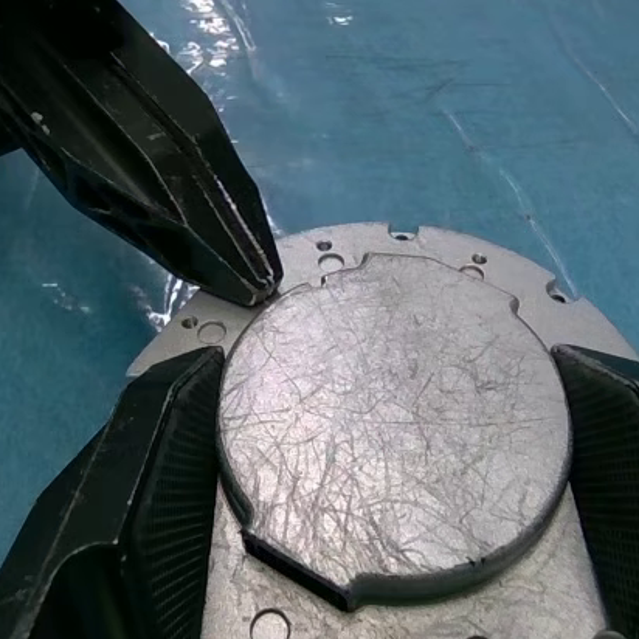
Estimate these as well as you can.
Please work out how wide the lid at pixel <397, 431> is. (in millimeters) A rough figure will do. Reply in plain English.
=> The true width of the lid at pixel <397, 431> is 54 mm.
